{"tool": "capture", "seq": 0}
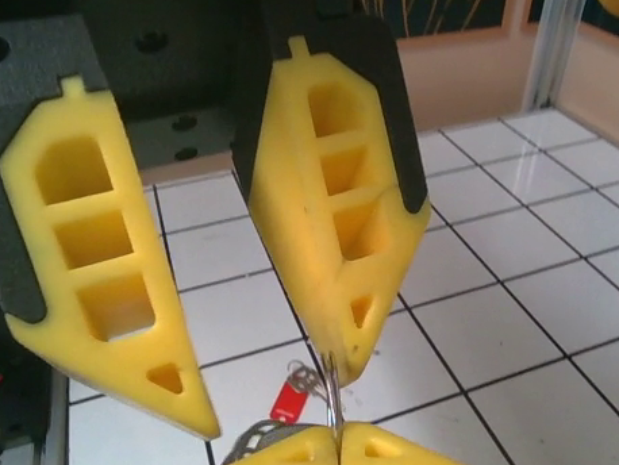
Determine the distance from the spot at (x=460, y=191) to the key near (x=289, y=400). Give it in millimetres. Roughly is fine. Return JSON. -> {"result_mm": 355}
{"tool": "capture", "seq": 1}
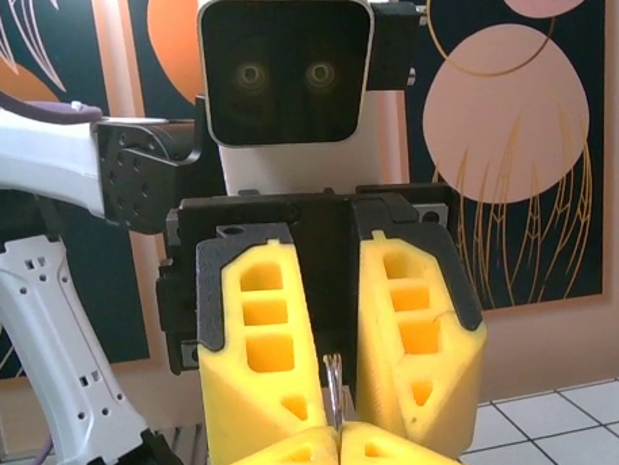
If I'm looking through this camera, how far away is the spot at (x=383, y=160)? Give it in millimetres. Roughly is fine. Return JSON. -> {"result_mm": 762}
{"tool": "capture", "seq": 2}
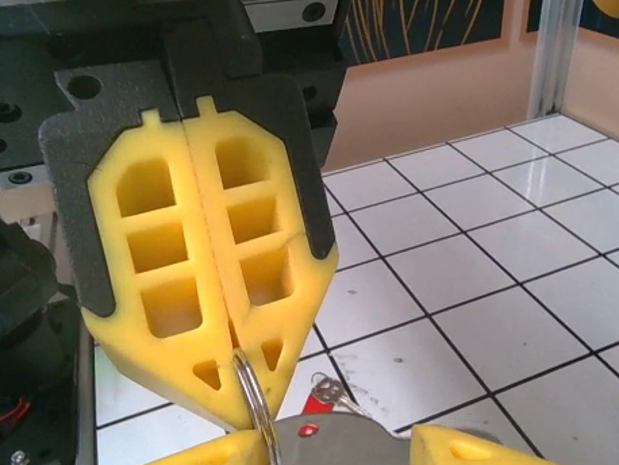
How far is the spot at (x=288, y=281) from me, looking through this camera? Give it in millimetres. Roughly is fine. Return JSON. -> {"result_mm": 111}
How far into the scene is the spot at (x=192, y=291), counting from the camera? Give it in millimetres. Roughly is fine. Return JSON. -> {"result_mm": 105}
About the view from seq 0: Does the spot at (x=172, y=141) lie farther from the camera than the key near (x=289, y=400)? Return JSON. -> {"result": false}
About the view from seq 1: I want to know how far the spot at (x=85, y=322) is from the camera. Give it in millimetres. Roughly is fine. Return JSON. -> {"result_mm": 446}
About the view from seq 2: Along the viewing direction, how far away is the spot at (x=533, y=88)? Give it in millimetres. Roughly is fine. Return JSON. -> {"result_mm": 869}
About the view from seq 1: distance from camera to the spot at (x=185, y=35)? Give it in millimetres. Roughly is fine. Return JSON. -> {"result_mm": 694}
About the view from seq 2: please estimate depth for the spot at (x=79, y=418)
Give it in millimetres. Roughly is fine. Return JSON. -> {"result_mm": 432}
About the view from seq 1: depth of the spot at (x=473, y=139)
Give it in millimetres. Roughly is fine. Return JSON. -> {"result_mm": 774}
